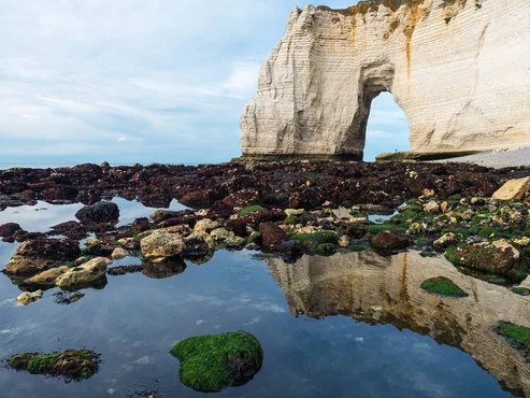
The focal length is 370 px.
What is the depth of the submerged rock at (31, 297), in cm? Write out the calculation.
Endpoints: (16, 301), (43, 291)
Real span ≈ 38.0 cm
Span in pixels = sqrt((43 - 16)^2 + (301 - 291)^2) = 29 px
Distance = focal length * real span / span in pixels = 370 * 38.0 / 29 = 484.8 cm
